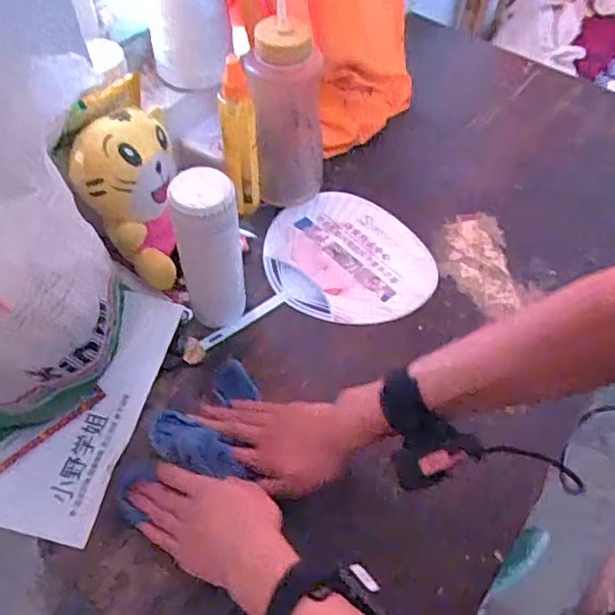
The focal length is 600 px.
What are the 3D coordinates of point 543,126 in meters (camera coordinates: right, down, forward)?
(0.378, -0.290, 0.962)

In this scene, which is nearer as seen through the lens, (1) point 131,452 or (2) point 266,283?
(1) point 131,452

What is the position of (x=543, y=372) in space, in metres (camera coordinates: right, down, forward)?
(0.170, 0.047, 0.432)

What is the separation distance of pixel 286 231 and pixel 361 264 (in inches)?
4.27

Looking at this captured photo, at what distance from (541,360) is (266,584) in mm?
251

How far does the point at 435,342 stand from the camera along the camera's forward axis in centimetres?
68.1

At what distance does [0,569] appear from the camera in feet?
2.64

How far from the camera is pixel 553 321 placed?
1.379 feet

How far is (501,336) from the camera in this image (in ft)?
1.45

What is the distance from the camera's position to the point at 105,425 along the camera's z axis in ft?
2.01

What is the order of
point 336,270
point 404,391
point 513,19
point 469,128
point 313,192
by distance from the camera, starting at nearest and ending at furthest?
point 404,391
point 336,270
point 313,192
point 469,128
point 513,19

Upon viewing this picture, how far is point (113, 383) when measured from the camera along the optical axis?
25.03 inches

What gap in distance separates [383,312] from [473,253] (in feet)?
0.49

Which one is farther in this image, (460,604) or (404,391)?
(460,604)

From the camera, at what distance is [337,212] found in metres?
0.80

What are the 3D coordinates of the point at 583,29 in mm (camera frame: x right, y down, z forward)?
(718, -723, 1563)

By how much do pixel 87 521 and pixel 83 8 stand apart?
1.898 ft

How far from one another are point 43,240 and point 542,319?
15.08 inches

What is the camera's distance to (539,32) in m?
1.56

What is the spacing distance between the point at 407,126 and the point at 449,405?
1.994 ft

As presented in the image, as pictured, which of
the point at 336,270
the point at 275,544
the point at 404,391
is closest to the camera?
the point at 275,544

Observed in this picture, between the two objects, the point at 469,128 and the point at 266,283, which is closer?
the point at 266,283

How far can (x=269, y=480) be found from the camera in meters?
0.55
